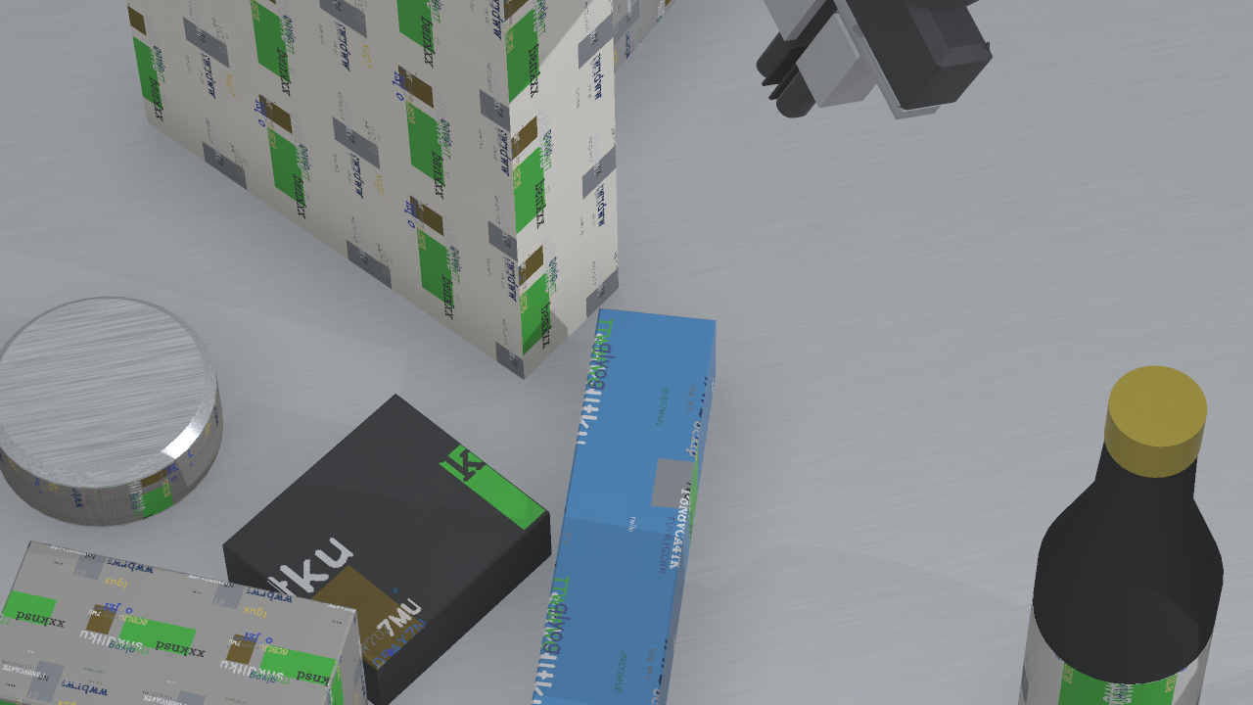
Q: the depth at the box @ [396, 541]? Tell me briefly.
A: About 4.8 ft from the camera.
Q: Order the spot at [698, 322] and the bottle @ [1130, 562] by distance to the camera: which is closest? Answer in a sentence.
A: It's the bottle @ [1130, 562].
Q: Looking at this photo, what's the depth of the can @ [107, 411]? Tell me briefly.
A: Roughly 4.9 ft from the viewpoint.
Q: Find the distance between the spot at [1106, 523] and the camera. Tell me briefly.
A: 4.2 ft from the camera.
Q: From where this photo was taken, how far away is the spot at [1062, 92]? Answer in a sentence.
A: It's about 5.3 ft away.
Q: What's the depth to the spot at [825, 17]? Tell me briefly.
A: About 4.8 ft from the camera.
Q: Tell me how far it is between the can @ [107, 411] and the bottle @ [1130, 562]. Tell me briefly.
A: About 1.3 ft apart.
